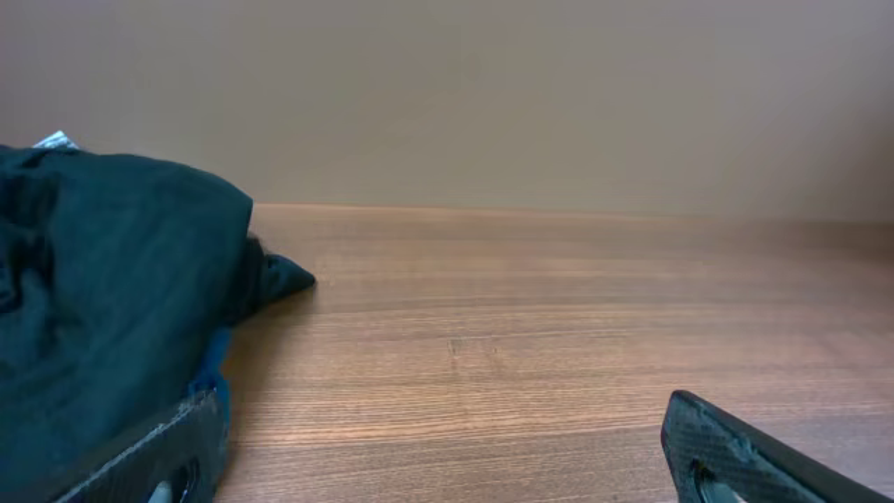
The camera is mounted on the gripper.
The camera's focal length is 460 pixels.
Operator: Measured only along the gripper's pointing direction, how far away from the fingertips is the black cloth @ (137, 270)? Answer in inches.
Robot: 7.0 inches
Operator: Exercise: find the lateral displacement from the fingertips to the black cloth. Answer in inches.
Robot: 7.6 inches to the left
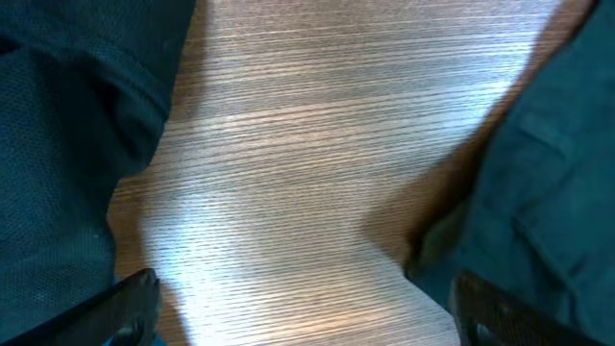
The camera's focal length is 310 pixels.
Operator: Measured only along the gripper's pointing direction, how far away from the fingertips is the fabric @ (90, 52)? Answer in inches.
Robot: 1.1 inches
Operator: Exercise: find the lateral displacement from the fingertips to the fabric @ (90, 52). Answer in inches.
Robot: 2.5 inches to the left
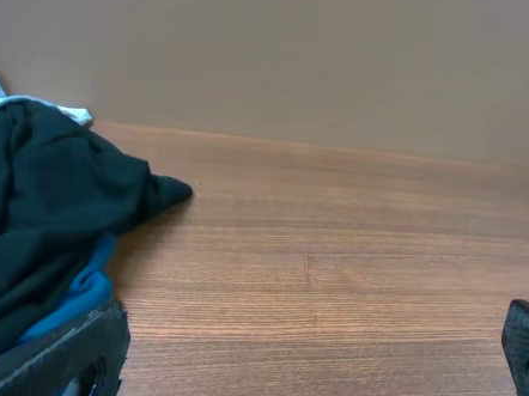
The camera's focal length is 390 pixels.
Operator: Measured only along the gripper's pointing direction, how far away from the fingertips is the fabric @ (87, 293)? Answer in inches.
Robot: 5.3 inches
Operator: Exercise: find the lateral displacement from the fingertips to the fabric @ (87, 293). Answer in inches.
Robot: 6.3 inches to the left
